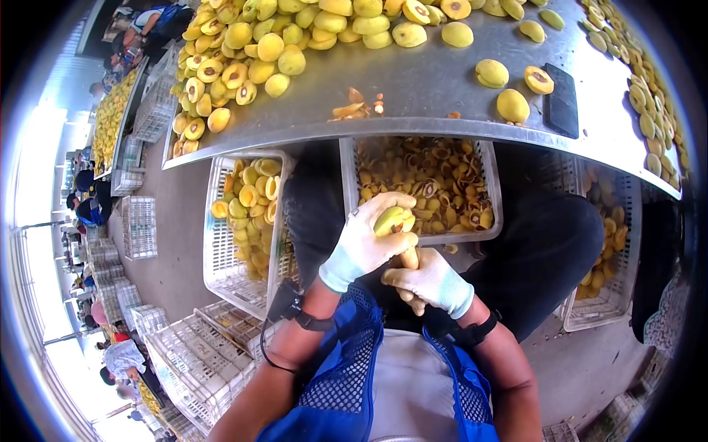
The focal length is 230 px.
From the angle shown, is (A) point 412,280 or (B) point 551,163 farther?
(B) point 551,163

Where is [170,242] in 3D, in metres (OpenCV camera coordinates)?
(-1.344, 0.098, 1.277)

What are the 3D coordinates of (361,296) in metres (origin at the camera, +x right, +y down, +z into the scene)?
(0.018, 0.125, 0.406)

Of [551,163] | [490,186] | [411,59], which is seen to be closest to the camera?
[411,59]

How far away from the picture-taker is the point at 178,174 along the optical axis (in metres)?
1.19

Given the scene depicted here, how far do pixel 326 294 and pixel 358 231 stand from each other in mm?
110

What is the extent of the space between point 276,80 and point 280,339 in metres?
0.52

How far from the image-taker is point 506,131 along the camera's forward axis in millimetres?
249

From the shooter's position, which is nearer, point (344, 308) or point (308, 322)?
point (308, 322)

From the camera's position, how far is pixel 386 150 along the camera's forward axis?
0.58 metres

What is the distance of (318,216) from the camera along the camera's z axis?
48.9 cm

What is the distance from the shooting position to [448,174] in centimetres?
52.3

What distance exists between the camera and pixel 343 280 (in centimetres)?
30.8

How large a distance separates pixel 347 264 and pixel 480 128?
0.892 ft

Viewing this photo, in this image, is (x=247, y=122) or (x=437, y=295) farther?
(x=247, y=122)

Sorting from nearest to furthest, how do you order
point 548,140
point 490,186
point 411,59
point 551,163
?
point 548,140 → point 411,59 → point 490,186 → point 551,163

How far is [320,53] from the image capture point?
15.81 inches

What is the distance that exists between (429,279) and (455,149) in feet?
1.32

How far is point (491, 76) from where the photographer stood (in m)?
0.27

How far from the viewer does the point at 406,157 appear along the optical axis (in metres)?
0.56

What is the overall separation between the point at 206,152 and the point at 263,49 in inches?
11.14

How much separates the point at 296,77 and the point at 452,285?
0.52 metres

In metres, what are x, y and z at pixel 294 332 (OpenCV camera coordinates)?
(-0.089, 0.163, 0.322)
